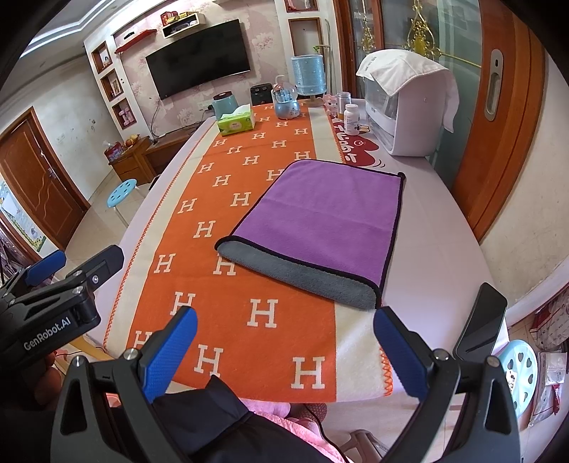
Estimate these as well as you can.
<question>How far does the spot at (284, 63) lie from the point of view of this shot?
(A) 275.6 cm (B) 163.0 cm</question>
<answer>B</answer>
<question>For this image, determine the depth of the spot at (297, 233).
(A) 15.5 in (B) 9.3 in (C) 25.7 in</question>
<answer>A</answer>
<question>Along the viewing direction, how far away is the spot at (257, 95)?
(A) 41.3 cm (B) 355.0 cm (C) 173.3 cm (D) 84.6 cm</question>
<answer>C</answer>
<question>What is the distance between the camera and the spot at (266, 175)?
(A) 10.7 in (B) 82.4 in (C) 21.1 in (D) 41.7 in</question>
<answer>C</answer>
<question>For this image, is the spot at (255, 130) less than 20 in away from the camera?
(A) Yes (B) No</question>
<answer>B</answer>
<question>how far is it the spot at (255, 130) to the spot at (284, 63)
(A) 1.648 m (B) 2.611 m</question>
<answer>A</answer>
